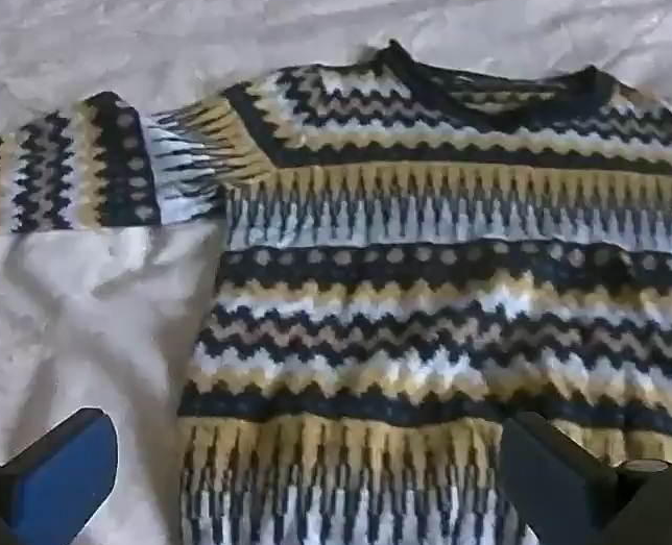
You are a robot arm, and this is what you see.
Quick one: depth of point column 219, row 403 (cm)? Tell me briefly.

38.1 centimeters, roughly.

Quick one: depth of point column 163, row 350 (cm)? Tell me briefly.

42.1 centimeters, roughly.

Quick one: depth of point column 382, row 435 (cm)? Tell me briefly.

37.2 centimeters, roughly.

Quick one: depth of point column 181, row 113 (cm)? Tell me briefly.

56.5 centimeters, roughly.

